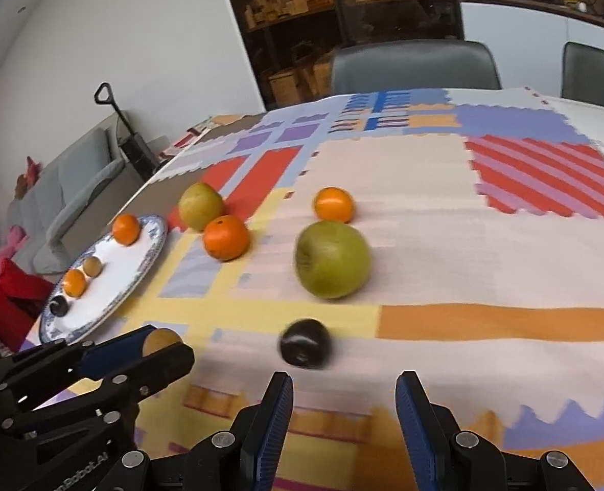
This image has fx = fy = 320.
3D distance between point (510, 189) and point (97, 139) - 239.4 centimeters
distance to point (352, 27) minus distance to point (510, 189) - 86.0 centimeters
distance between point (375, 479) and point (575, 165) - 36.6 centimeters
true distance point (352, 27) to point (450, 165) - 117.7 centimeters
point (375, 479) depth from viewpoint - 11.2 centimeters
